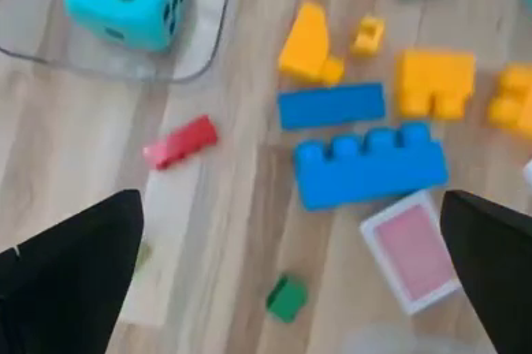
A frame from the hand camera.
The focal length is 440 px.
Operator: In this wrist-cam shot, should you move up or down to point straight at the small green brick near (286, 300)?
Robot: down
Operator: On which side, left or right, of the fingers is the blue brick near (389, 164)?
Robot: right
Operator: Teleop check — nudging the hand 40 centimetres forward, would it still be short of the blue brick near (389, 164)?
Robot: no
Operator: How far forward must the end effector still travel before its fingertips come level with the small green brick near (286, 300)?
Robot: 20.5 centimetres
